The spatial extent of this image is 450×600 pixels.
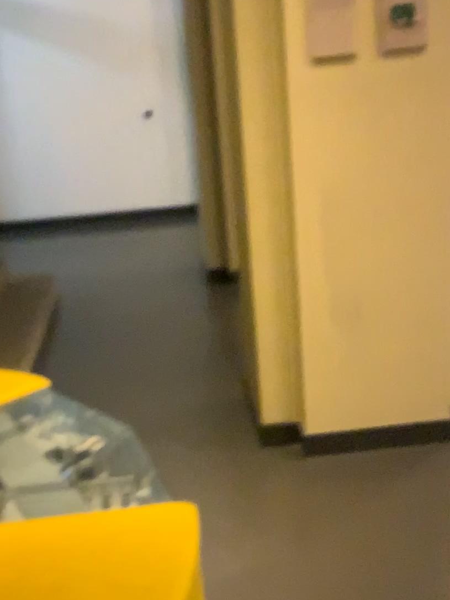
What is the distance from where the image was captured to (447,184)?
10.0 feet

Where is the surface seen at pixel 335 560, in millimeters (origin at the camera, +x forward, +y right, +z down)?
(2554, 317, 746)

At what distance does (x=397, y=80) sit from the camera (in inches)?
116

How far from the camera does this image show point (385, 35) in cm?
290

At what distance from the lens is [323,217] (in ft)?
10.1

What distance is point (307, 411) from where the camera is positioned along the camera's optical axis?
10.9ft

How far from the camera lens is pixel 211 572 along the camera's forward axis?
8.33ft

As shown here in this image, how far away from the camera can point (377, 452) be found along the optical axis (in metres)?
3.22

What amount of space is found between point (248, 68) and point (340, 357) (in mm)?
1070

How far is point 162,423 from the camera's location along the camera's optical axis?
11.9 feet

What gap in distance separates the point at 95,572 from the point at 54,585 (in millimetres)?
80

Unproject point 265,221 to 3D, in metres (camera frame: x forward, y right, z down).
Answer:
(3.22, 0.15, -0.28)

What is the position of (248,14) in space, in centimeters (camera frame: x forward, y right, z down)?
(307, 8, -97)

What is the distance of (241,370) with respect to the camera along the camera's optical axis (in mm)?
4143
